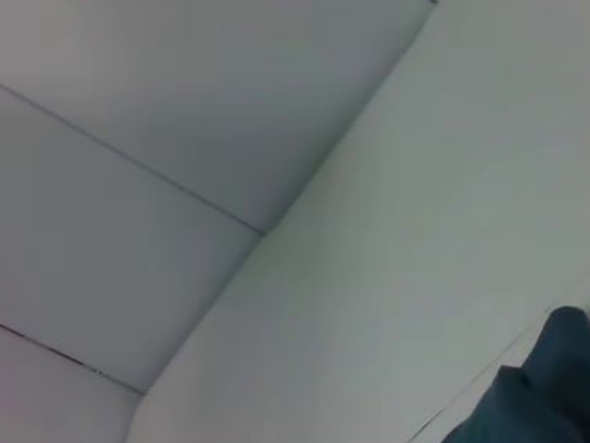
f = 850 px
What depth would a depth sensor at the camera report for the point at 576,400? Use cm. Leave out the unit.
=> 38.2
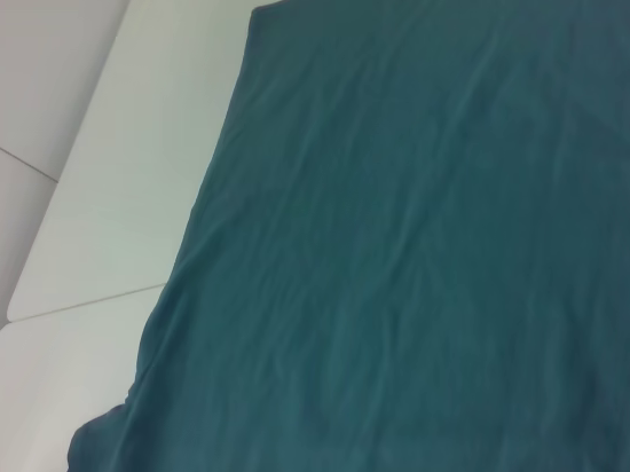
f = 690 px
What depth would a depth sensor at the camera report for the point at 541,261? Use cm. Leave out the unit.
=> 37.3
